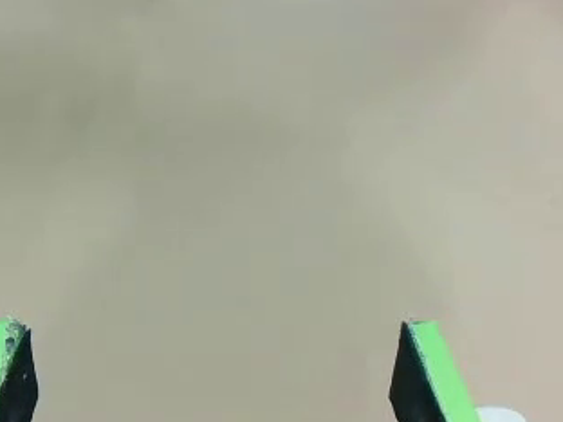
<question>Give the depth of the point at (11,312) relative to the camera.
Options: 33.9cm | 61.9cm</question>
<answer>33.9cm</answer>
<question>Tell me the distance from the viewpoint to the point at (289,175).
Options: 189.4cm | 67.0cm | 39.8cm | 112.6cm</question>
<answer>39.8cm</answer>
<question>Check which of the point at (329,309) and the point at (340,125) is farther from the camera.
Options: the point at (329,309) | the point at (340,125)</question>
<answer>the point at (340,125)</answer>
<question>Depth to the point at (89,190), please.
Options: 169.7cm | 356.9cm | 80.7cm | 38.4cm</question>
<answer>38.4cm</answer>
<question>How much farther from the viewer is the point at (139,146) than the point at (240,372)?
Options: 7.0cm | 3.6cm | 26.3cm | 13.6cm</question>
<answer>7.0cm</answer>
